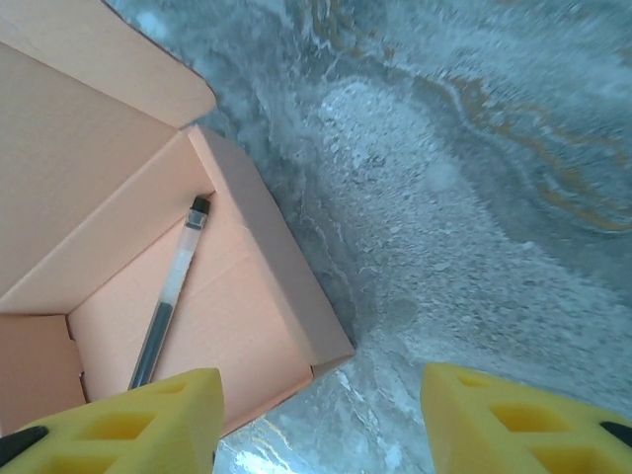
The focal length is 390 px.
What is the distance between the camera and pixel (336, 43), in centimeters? About 17.8 centimeters from the camera.
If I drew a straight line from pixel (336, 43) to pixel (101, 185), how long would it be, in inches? Approximately 4.7 inches.
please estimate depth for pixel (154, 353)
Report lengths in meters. Around 0.187 meters.
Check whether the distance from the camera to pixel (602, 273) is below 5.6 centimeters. No
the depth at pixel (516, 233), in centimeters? Somewhere near 13.5 centimeters.
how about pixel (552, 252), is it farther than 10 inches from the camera No
